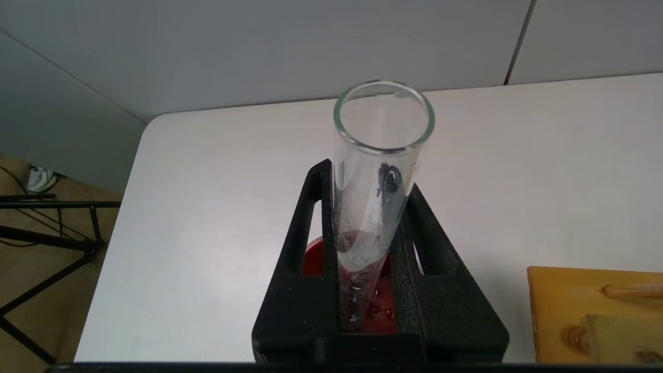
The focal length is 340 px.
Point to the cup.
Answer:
(311, 253)

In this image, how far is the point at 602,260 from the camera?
9.25 inches

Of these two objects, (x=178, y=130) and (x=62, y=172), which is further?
(x=62, y=172)

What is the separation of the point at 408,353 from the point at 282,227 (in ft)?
0.842

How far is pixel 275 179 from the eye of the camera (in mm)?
333

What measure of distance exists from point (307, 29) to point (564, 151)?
0.747 ft

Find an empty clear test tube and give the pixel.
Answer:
[381, 134]

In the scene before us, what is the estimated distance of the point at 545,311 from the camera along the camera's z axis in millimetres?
223

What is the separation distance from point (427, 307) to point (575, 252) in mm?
233

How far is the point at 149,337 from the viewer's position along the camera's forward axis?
30.6cm

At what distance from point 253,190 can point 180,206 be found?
3.33 inches

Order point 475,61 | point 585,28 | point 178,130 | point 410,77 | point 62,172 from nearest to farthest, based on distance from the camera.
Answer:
point 585,28
point 475,61
point 410,77
point 178,130
point 62,172

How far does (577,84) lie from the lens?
11.25 inches

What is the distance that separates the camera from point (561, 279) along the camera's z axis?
0.225 meters

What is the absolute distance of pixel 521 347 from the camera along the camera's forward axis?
0.230 metres

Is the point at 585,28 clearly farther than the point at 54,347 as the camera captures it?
No

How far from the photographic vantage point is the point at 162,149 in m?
0.386

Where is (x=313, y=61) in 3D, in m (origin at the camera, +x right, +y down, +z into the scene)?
(-0.013, -0.107, 0.293)

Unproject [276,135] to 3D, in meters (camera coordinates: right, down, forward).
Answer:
(-0.054, -0.050, 0.351)
